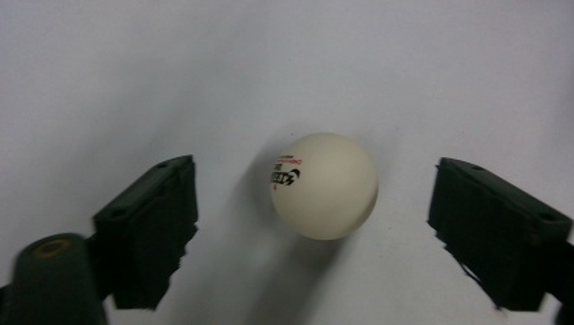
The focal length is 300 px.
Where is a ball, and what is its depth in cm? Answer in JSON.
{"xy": [325, 184], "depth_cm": 9.5}
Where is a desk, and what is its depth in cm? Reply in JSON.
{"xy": [137, 81], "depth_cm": 13.0}
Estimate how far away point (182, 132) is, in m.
0.128
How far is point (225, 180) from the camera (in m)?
0.127
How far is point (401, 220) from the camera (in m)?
0.135
